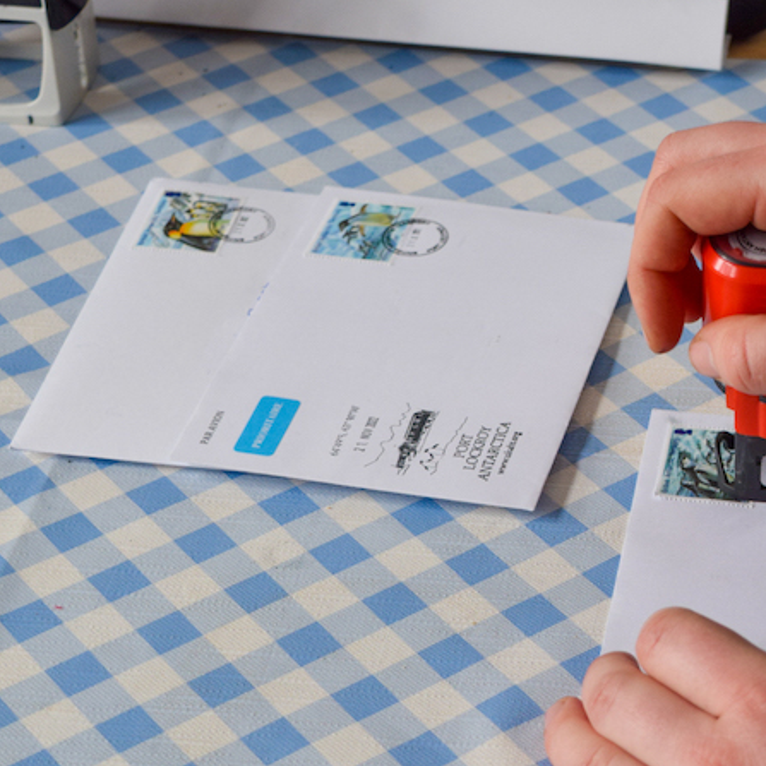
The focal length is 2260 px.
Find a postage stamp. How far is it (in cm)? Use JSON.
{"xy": [379, 233], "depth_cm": 76.2}
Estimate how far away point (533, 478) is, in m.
0.675
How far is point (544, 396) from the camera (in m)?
0.703
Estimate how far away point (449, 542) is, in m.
0.659
